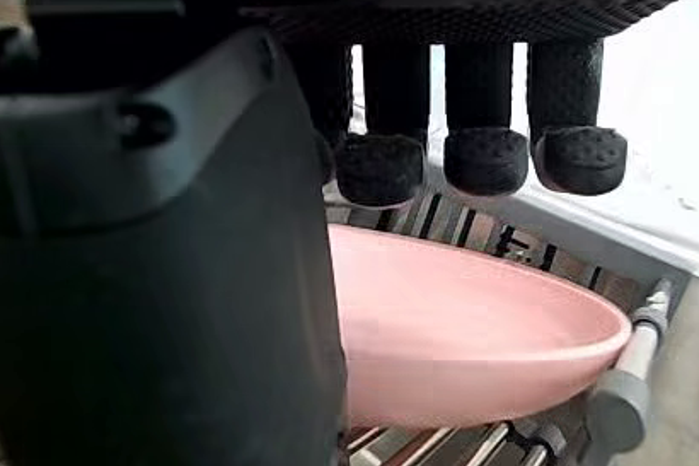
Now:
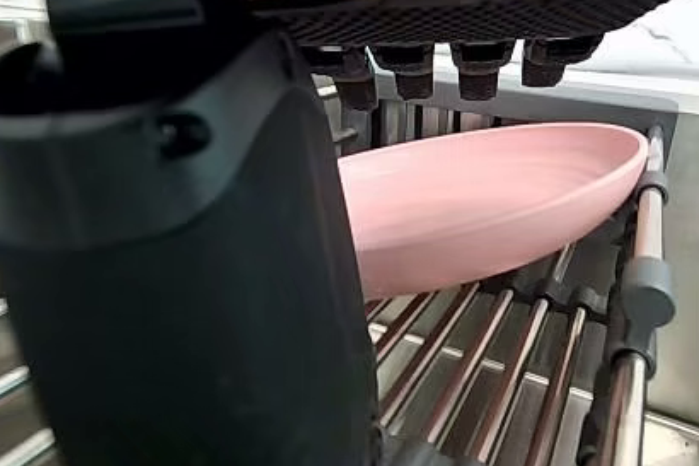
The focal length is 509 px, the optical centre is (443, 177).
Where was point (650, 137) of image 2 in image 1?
[657, 292]
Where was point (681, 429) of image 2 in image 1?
out of view
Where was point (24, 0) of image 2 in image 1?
hidden
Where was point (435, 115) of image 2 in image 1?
[446, 208]
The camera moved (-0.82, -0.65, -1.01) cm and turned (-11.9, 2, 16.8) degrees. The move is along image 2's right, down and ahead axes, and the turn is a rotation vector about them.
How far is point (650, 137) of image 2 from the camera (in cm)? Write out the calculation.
In image 1: (657, 292)
Lens distortion: small
Corrected for the turn = (657, 292) rotated by (11.9, -2, -16.8) degrees = (642, 123)
Parallax in y = 123 − 137 = -14 px
Pixels from centre = 123 − 177 = -54 px
Depth = (focal length × move down − pixels from centre × move ahead) / parallax = (509 × (-0.65) − (-54) × (-1.01)) / (-14) = (-330.85 − 54.54) / (-14) = -385.39 / (-14) = 27.5 cm
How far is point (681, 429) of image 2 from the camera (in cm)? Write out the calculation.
In image 1: out of view, so can't triangulate
Depth ≈ 31.5 cm
